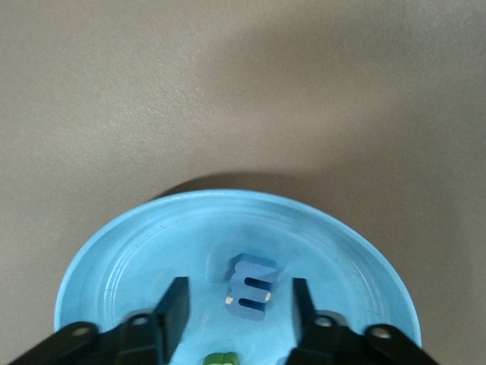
Tell me the sideways offset of the blue plate at <190, 233> relative to the end effector.
Options: left: 0.027 m | right: 0.027 m
Answer:
left: 0.027 m
Tell me how much farther the gripper must advance to line up with the small green lower-case letter at <218, 364>.
Answer:
0.021 m
How far do I shift left or right to line up with the small green lower-case letter at <218, 364>?
Answer:
left: 0.015 m
